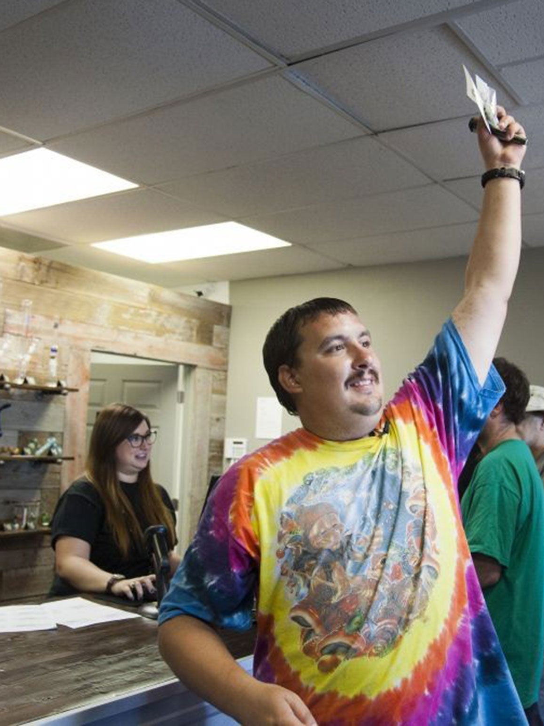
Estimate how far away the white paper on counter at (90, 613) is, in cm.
203.1
